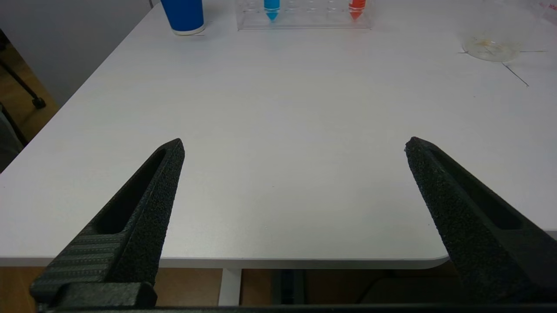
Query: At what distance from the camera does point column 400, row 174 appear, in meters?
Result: about 0.290 m
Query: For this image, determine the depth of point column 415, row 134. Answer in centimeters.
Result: about 33.0 cm
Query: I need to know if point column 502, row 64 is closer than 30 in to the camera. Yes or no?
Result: yes
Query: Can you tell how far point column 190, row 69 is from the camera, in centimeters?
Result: about 43.2 cm
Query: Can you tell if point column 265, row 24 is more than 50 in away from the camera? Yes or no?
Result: no
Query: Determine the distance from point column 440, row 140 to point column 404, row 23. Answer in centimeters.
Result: about 28.5 cm
